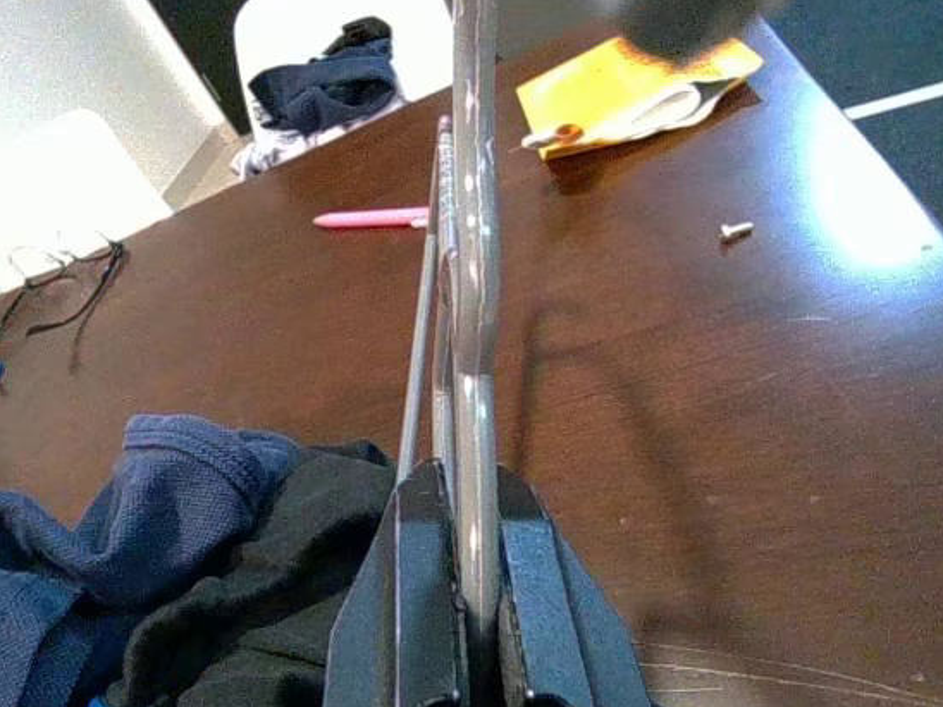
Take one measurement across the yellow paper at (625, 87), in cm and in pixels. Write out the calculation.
Actual span ≈ 14.5 cm
Edges: (526, 114), (756, 54)
Span in pixels = √((756 - 526)² + (114 - 54)²) = 238 px
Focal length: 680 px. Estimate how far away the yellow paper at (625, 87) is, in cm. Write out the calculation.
Distance from the camera = focal length × actual span / span in pixels = 680 × 14.5 / 238 = 41.4 cm
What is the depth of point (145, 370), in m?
0.500
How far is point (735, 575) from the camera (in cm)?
20.7
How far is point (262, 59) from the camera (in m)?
1.036
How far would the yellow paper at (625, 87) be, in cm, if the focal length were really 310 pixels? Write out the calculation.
Distance from the camera = focal length × actual span / span in pixels = 310 × 14.5 / 238 = 18.9 cm
